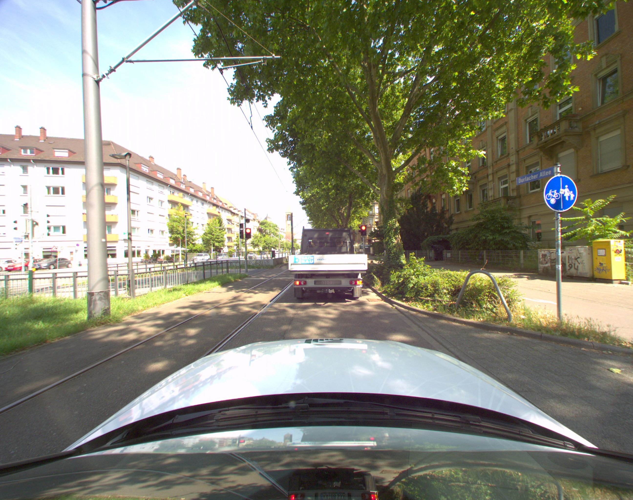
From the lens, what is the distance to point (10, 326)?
15.4ft

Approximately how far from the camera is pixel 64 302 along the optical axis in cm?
679

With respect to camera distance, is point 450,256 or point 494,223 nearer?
point 494,223

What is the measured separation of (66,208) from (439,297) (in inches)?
1983

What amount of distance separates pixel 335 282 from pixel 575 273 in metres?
8.55

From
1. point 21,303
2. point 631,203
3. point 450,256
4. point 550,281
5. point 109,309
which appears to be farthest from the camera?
point 450,256

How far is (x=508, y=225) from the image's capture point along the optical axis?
1297 centimetres

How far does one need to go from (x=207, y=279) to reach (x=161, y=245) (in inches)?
1667

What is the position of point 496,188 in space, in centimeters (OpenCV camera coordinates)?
(1524, -517, 2058)

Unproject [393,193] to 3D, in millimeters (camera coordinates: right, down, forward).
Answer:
(3452, -2578, 11211)

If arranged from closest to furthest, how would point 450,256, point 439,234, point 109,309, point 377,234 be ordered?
1. point 109,309
2. point 450,256
3. point 439,234
4. point 377,234

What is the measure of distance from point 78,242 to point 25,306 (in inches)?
1590

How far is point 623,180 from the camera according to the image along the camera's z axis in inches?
474

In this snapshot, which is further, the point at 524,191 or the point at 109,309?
the point at 524,191

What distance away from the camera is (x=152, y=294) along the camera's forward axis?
7.67 m

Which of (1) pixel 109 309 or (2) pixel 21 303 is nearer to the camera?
(1) pixel 109 309

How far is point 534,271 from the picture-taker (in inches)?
409

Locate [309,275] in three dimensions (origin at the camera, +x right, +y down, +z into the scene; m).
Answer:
(-0.35, 0.77, 6.98)

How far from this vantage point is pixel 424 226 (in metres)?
24.5

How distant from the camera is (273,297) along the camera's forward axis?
7714mm

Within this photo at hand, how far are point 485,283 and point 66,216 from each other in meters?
51.1

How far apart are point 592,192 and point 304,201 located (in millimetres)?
24272

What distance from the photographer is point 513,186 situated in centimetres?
1858
